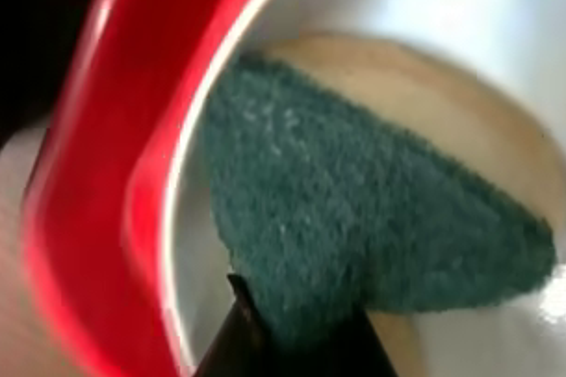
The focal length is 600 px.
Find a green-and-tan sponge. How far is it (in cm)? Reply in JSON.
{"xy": [362, 225], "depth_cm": 7.7}
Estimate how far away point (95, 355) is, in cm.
12.9
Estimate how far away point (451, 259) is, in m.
0.09
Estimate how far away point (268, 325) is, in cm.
7.6
